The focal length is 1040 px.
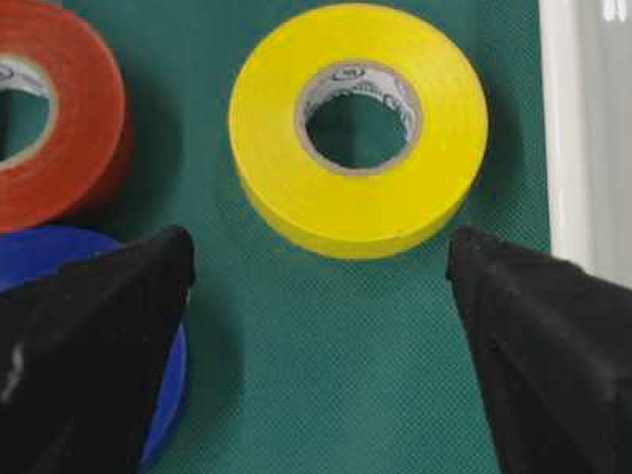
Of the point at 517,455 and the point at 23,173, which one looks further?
the point at 23,173

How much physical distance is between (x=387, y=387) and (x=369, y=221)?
4.7 cm

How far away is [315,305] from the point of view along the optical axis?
296 mm

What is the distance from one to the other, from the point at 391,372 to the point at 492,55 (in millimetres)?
105

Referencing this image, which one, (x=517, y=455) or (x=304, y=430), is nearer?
(x=517, y=455)

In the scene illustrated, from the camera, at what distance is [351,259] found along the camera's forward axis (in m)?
0.299

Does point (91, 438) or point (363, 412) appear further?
point (363, 412)

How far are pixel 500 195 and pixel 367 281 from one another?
0.048 meters

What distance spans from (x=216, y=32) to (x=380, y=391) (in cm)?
12.3

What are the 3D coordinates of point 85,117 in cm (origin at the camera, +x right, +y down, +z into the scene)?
(-6.5, -3.4, 29.4)

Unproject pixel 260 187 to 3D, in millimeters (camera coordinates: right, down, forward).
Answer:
(-15, -14, 288)

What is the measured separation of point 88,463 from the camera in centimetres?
12.3

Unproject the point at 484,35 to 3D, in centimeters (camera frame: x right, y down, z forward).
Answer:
(5.3, -6.3, 32.4)

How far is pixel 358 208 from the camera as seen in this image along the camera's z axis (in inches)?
11.24

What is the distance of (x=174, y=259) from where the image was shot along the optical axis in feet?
0.475

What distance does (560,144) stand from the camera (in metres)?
0.266

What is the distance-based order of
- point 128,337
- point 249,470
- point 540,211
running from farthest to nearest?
1. point 540,211
2. point 249,470
3. point 128,337

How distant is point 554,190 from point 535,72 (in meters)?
0.068

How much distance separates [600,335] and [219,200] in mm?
214

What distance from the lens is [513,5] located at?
0.327m

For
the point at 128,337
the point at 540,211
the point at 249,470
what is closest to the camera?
the point at 128,337

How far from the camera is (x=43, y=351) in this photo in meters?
0.097

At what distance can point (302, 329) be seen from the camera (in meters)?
0.294
